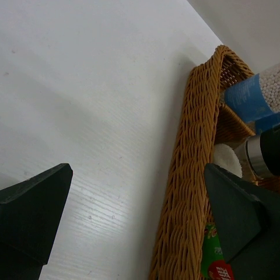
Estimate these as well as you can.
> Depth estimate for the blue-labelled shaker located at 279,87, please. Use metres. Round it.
about 0.27 metres
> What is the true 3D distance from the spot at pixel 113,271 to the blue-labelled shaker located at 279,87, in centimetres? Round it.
about 27 centimetres
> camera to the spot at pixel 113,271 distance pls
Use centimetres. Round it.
about 21 centimetres
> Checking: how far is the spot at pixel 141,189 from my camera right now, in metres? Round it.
about 0.25 metres
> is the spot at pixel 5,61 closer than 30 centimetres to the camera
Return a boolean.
true
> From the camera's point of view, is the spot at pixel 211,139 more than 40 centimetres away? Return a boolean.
false
